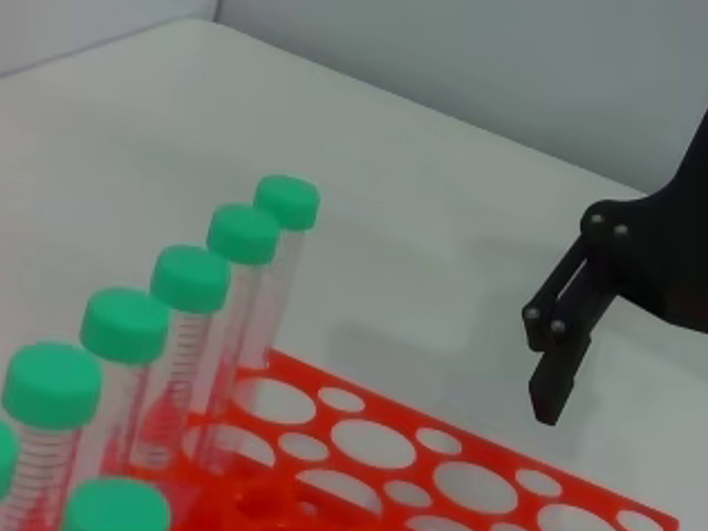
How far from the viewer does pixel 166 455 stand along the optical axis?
1.333ft

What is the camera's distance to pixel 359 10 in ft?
3.14

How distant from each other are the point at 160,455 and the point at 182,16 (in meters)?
0.60

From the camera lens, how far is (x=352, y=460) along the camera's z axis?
43.2 centimetres

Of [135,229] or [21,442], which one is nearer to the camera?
[21,442]

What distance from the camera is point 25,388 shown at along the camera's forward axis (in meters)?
0.31

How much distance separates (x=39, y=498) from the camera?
12.82 inches

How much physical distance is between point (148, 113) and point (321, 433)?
38.8 cm

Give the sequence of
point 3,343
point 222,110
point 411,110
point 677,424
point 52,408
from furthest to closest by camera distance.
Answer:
1. point 411,110
2. point 222,110
3. point 677,424
4. point 3,343
5. point 52,408

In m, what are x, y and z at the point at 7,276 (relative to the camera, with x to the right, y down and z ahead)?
(-0.144, 0.005, 0.586)

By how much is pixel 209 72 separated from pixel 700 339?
1.169ft

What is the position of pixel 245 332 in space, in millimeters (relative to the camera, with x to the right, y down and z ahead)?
(-35, 22, 443)

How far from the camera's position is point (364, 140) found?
0.85m

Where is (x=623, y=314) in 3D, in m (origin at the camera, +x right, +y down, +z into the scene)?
(0.146, 0.027, 0.732)

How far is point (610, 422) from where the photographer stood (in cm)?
62.1

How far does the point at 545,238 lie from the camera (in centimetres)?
79.5

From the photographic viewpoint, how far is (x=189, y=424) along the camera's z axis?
16.85 inches

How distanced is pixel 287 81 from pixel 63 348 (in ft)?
1.97

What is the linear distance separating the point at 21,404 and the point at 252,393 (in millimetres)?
151

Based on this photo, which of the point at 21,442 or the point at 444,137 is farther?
the point at 444,137

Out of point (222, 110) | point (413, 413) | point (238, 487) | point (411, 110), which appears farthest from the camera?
point (411, 110)

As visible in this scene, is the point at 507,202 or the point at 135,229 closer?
the point at 135,229

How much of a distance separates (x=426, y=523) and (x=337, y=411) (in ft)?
0.16
